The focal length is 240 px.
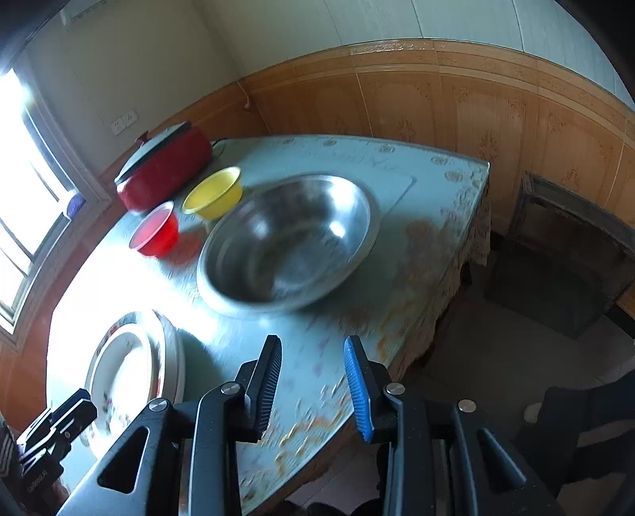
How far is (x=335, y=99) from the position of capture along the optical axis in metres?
1.005

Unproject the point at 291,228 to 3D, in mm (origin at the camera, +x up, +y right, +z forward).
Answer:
(59, -26, 291)

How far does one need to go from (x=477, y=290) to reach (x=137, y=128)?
1.962 m

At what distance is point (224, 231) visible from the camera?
0.255 m

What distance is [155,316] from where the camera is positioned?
0.223 metres

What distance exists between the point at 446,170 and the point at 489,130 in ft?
2.459

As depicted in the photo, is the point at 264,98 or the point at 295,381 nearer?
the point at 295,381

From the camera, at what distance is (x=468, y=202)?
23.8 centimetres

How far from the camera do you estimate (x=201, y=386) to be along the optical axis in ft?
0.689

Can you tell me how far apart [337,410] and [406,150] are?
0.370 m

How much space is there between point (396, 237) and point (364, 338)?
0.371 feet

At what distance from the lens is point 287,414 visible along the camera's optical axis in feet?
0.582

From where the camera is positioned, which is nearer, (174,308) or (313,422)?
(313,422)

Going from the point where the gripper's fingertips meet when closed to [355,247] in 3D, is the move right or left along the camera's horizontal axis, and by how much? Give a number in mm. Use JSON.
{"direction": "right", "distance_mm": 38}

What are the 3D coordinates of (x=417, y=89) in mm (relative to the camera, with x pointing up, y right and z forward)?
(764, 424, 711)

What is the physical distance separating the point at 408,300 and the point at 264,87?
1.603 m

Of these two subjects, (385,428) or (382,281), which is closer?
(385,428)

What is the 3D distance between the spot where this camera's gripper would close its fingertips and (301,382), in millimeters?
82

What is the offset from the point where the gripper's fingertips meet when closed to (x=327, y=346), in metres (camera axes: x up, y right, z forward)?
(-0.024, 0.011, 0.075)

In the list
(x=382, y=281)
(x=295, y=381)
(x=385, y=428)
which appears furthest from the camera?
(x=382, y=281)

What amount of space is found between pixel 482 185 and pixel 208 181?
1.460 feet

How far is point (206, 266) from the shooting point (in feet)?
0.730

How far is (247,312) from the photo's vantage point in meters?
0.174

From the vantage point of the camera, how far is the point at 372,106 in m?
0.925

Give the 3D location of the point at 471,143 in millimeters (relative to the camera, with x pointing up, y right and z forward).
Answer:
(551, 657, 745)

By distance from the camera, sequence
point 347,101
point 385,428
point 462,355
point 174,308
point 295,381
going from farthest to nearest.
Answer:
point 347,101 → point 462,355 → point 174,308 → point 295,381 → point 385,428

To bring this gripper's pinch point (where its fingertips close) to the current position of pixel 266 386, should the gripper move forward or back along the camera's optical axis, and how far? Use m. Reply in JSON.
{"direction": "back", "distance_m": 0.047}
